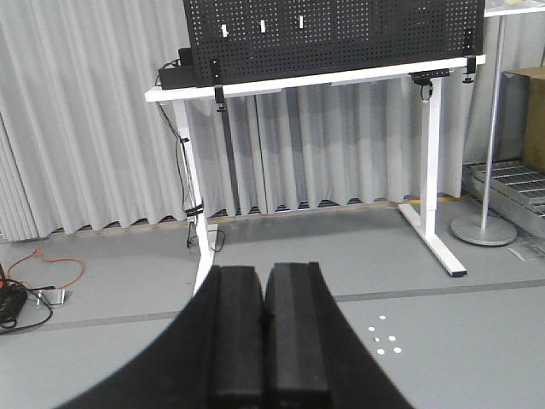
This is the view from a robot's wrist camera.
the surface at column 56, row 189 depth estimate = 88in.
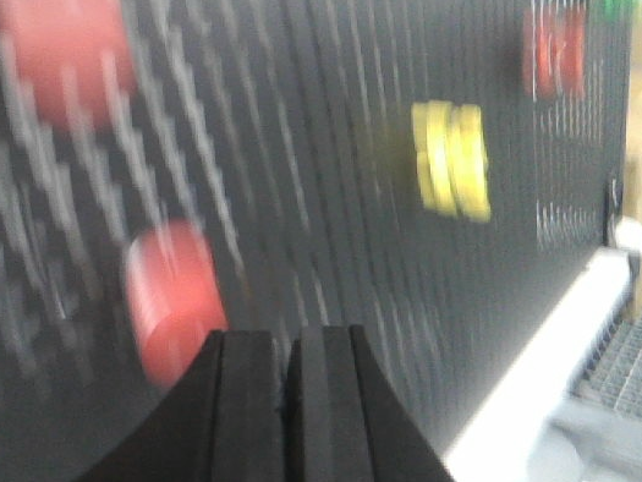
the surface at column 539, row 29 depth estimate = 20in.
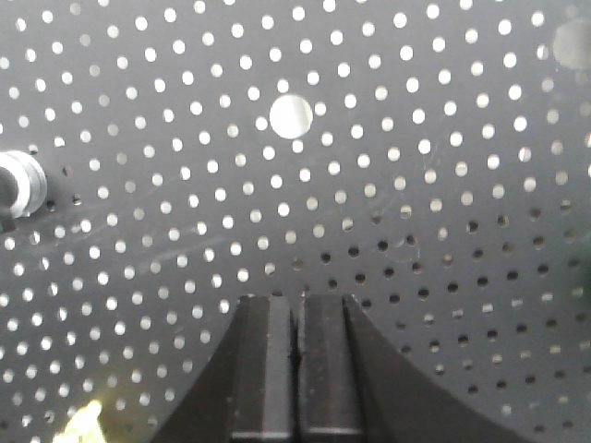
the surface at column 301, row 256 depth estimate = 10in.
